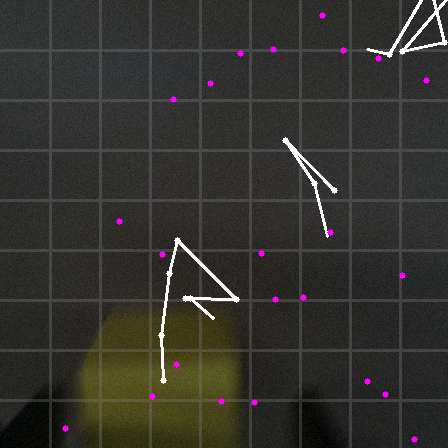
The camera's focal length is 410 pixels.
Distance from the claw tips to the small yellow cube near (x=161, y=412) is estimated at 4 centimetres.
